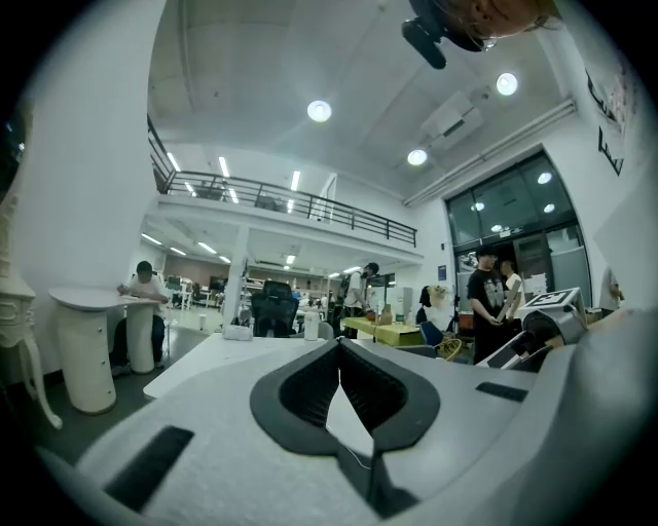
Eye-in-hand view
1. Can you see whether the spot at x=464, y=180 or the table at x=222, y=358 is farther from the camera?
the spot at x=464, y=180
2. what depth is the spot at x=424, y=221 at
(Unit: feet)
17.1 feet
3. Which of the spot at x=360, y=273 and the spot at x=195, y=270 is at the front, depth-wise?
the spot at x=360, y=273
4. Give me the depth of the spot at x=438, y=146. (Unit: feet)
11.1 feet
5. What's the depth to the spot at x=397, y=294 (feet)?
17.6 feet
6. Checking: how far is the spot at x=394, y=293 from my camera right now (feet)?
18.1 feet
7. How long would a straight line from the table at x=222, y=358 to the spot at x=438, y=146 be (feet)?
19.5 feet
